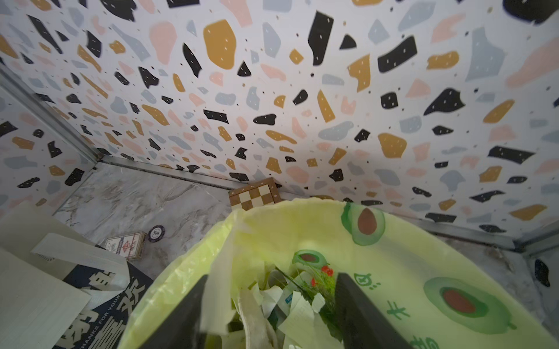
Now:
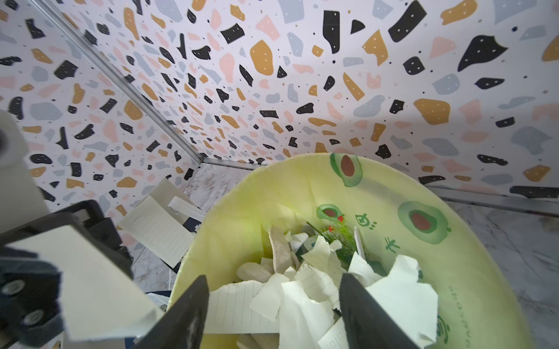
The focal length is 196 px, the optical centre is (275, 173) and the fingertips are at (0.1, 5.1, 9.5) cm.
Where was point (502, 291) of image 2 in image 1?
out of view
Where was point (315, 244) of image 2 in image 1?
[292, 303]
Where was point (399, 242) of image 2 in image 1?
[410, 312]
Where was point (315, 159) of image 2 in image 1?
[321, 208]
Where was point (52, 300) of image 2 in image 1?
out of view
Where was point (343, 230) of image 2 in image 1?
[325, 281]
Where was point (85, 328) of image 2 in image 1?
out of view
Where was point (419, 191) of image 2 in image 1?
[462, 268]
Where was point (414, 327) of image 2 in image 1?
out of view
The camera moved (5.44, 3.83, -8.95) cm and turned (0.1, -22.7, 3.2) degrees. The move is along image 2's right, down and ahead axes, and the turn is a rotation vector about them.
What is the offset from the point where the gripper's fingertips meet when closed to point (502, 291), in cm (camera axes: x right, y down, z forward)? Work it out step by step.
In image 1: out of view, so can't triangulate
Depth ≈ 11.9 cm
Right of the camera ≈ 13.9 cm
Down from the camera ≈ 6.7 cm
Offset = (right, down, depth) − fingertips = (13.9, 6.7, 11.9) − (0.1, 5.1, 9.5) = (13.8, 1.6, 2.4) cm
Would the fingertips close on that exact spot? no
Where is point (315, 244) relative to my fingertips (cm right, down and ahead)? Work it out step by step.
In image 1: (292, 303)
Lens distortion: small
Corrected for the turn = (292, 303) rotated by (-0.1, 22.7, -3.2) degrees = (387, 317)
Shift in y = 317 − 244 = 73 px
Pixels from centre = 317 − 173 = 144 px
Depth = (focal length × move down − pixels from centre × move ahead) ÷ shift = (196 × 3.83 − 144 × (-8.95)) ÷ 73 = (750.68 − (-1288.8)) ÷ 73 = 2039.48 ÷ 73 = 27.9 cm
Right of the camera ≈ 5.7 cm
Down from the camera ≈ 9.5 cm
Offset = (right, down, depth) − fingertips = (5.7, 9.5, 27.9) − (0.1, 5.1, 9.5) = (5.6, 4.4, 18.4) cm
Would the fingertips close on that exact spot? no
